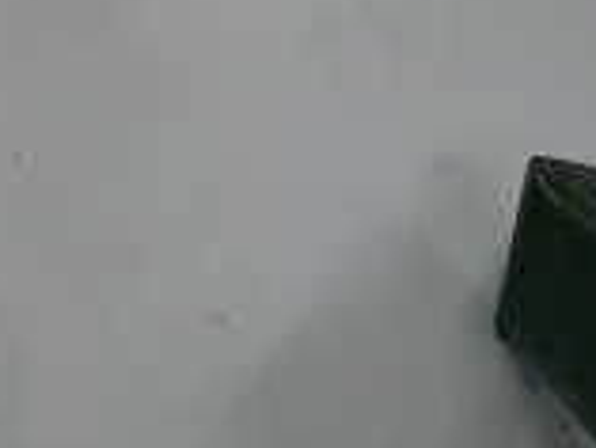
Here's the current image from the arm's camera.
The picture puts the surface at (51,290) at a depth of 10.0 centimeters.
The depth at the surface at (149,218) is 10.7 centimeters.
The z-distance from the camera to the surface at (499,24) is 13.2 centimeters.
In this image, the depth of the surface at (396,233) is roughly 11.4 centimeters.
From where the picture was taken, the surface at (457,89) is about 12.5 centimeters away.
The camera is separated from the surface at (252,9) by 12.4 centimeters.
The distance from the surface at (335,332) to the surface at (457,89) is 4.2 centimeters.
